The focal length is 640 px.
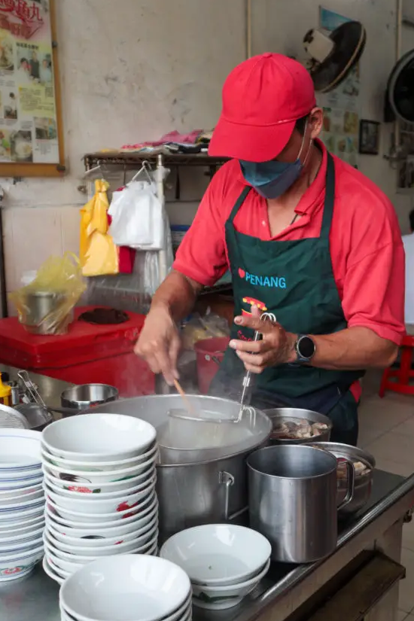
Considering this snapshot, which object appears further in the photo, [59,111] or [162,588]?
[59,111]

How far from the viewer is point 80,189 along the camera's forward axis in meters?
3.70

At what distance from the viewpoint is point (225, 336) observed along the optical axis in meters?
3.87

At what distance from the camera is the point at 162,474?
1.11 m

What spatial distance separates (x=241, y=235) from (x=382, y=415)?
3.13 meters

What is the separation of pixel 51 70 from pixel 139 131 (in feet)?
2.29

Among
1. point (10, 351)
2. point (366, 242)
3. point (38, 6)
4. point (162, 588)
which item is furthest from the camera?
point (38, 6)

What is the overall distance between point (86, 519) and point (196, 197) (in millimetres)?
3637

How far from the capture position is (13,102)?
3.33 m

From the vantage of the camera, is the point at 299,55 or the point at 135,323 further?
the point at 299,55

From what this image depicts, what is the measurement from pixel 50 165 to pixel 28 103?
1.08 ft

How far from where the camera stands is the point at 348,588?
4.58 ft

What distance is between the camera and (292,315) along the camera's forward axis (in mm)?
1935

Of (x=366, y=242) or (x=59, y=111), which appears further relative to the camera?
(x=59, y=111)

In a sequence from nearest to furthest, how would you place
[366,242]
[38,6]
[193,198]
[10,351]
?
[366,242]
[10,351]
[38,6]
[193,198]

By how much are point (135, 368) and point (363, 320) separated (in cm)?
174

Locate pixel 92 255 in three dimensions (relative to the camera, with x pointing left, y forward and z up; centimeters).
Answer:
(63, 353, 30)

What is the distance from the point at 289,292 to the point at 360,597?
0.88m

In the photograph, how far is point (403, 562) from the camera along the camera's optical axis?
2.92m

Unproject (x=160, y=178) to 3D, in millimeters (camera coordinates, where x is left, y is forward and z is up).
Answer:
(246, 3451, 704)

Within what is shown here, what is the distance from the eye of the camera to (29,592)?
1.08 metres

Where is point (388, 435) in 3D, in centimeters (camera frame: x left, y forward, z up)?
(-125, 437, -86)

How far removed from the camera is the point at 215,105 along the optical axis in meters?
4.51
